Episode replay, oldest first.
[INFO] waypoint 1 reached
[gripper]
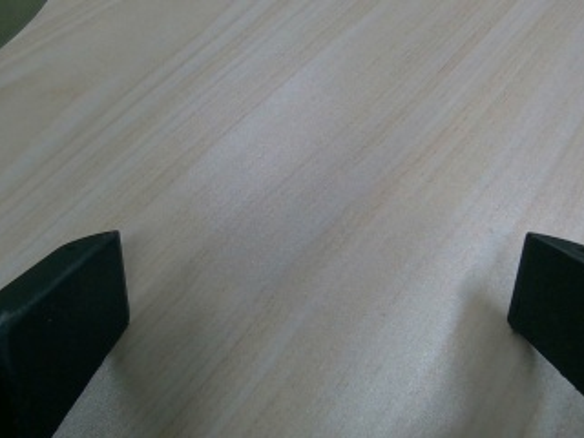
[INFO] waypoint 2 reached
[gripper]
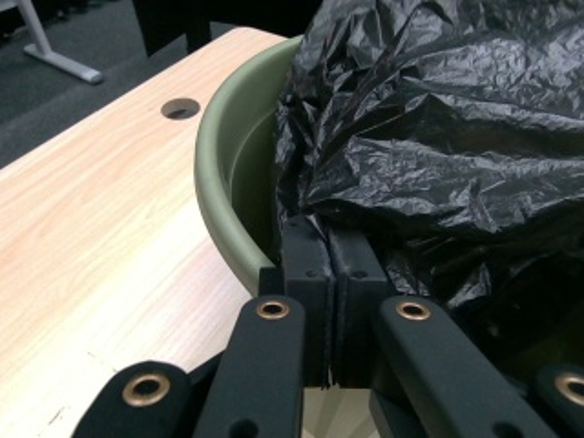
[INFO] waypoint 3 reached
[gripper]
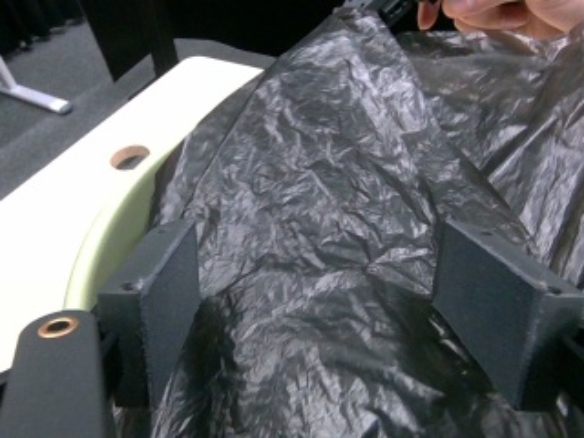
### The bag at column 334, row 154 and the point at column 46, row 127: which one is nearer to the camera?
the bag at column 334, row 154

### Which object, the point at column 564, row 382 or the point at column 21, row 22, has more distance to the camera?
the point at column 21, row 22

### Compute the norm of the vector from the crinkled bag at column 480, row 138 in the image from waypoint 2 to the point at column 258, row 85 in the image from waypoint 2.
127 mm

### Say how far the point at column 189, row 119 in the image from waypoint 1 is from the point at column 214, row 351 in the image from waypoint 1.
72 mm

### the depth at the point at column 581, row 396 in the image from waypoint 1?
91 mm

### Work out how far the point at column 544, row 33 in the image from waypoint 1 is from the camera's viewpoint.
146 mm

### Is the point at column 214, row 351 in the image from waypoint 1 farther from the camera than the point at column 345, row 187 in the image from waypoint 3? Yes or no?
no

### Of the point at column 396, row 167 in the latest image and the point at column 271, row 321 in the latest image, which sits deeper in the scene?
the point at column 396, row 167 in the latest image

